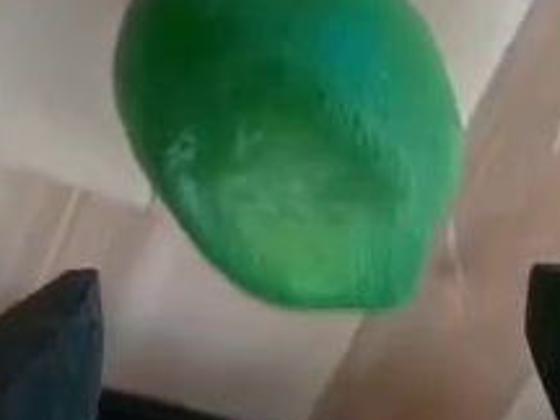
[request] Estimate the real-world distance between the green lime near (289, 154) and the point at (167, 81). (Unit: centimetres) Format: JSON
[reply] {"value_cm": 2.1}
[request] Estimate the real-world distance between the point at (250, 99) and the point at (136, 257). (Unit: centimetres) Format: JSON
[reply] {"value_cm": 8.1}
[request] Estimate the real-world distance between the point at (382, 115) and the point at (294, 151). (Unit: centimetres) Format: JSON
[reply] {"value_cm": 1.3}
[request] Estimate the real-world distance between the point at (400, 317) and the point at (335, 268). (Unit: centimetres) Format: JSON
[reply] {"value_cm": 7.5}
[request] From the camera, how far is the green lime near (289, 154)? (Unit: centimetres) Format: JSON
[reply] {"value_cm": 11.5}
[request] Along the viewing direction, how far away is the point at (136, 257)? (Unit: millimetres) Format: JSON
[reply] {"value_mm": 185}
